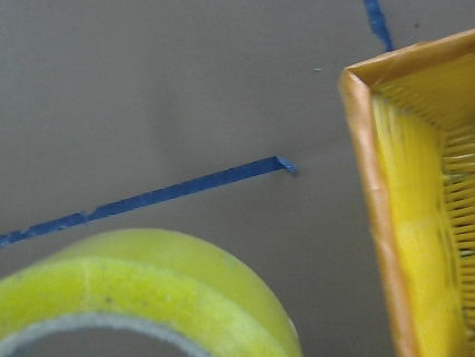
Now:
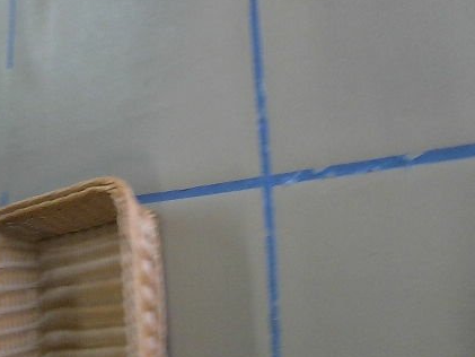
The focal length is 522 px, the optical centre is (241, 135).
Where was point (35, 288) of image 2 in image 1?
out of view
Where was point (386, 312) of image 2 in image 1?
[86, 354]
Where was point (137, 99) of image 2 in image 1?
out of view
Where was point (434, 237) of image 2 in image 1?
hidden
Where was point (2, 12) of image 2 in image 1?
out of view
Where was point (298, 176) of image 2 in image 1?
[9, 238]
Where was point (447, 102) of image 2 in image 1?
[107, 161]
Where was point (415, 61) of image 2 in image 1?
[81, 124]
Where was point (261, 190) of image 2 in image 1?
out of view
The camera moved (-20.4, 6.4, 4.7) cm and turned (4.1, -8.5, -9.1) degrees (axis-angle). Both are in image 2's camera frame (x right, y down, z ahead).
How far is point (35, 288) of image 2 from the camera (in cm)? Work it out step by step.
Same point in image 1: out of view, so can't triangulate
Estimated depth: about 60.3 cm
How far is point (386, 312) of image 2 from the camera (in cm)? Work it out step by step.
Same point in image 1: (86, 354)
Lens distortion: small
Without the rotation = (86, 354) rotated by (-4.1, 8.5, 9.1) degrees = (129, 369)
Parallax in x = 129 - 386 = -257 px
Pixels from centre = 129 - 241 = -112 px
Depth = (focal length * move right - pixels from centre * move ahead) / parallax = (522 * (-20.4) - (-112) * 4.7) / (-257) = (-10648.8 - (-526.4)) / (-257) = -10122.4 / (-257) = 39.4 cm
